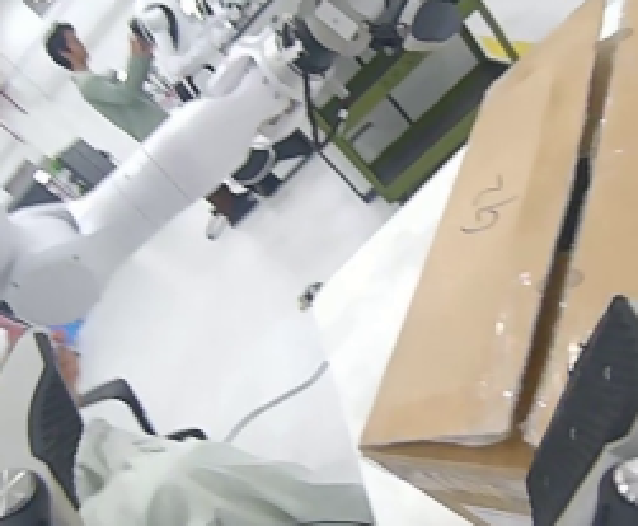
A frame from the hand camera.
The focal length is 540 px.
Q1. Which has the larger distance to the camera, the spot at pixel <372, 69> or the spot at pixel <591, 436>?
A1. The spot at pixel <372, 69>.

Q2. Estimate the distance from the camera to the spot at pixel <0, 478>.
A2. 3.1 inches.

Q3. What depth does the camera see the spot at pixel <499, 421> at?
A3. 8.5 inches.

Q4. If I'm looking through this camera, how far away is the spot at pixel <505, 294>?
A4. 10.3 inches.

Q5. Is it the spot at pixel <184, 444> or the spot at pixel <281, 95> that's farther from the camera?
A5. The spot at pixel <184, 444>.

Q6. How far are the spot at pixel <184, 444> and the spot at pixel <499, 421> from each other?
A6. 32.9 inches.

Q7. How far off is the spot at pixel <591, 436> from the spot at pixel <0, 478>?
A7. 3.6 inches.

